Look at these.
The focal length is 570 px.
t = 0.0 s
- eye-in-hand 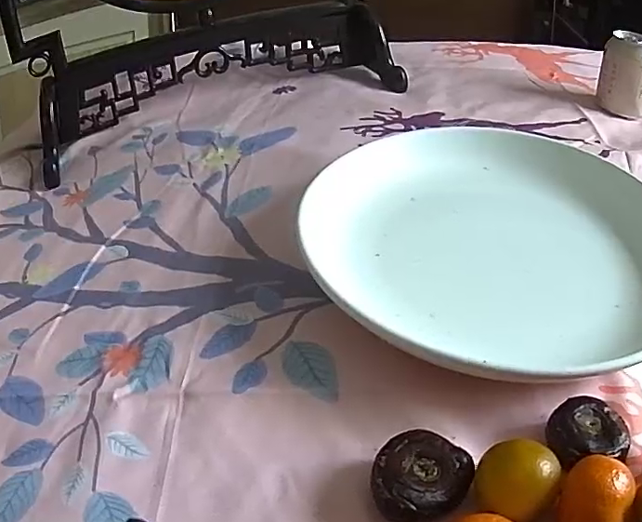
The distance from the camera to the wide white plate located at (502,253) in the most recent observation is 35 centimetres.
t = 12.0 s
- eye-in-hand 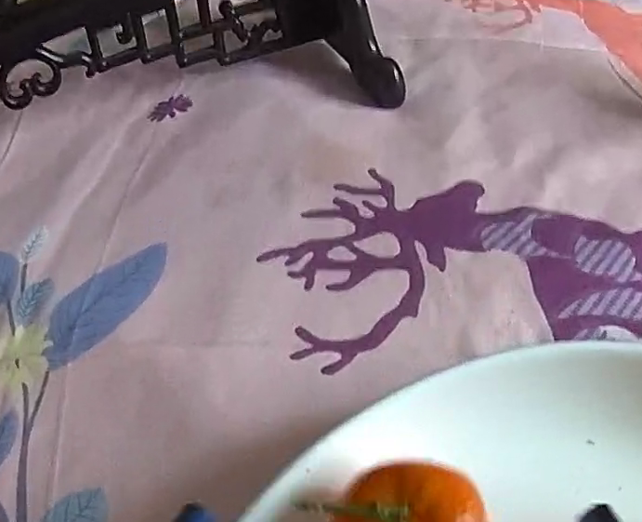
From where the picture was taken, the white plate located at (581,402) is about 16 centimetres away.
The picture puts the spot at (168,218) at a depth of 26 centimetres.
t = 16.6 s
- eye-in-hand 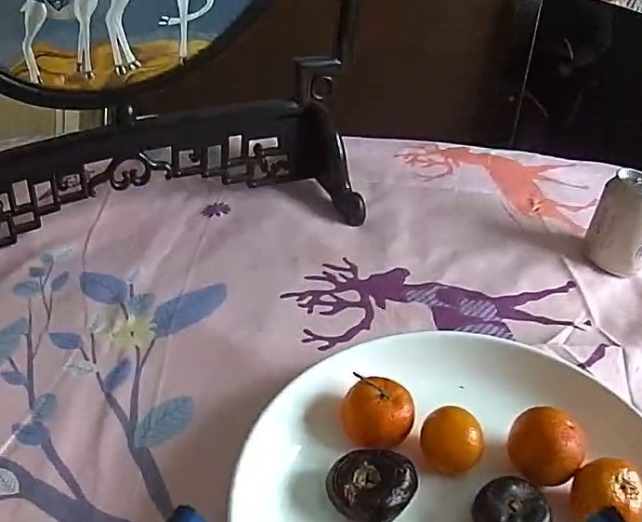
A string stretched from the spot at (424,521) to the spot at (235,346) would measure 17 centimetres.
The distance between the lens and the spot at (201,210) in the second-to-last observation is 26 centimetres.
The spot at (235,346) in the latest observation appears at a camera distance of 37 centimetres.
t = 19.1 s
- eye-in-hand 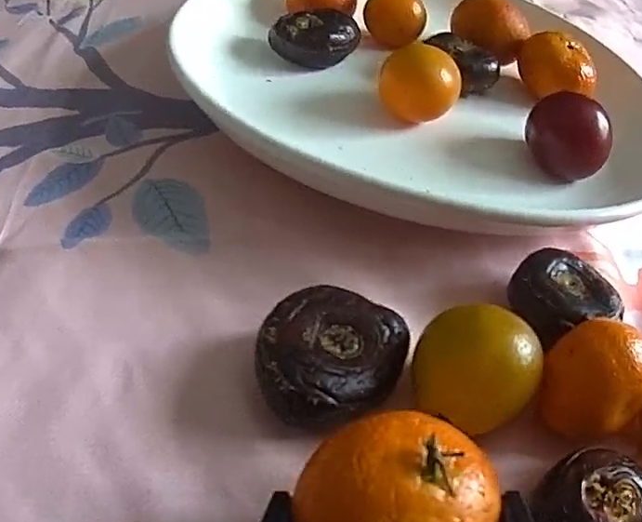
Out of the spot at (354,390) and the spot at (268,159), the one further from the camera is the spot at (268,159).
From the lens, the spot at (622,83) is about 29 centimetres away.
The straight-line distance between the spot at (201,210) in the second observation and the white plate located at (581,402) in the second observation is 18 centimetres.
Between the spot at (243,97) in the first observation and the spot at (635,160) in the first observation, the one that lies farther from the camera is the spot at (243,97) in the first observation.
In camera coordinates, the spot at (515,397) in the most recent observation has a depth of 14 centimetres.
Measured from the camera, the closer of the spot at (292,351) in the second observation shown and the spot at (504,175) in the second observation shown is the spot at (292,351) in the second observation shown.
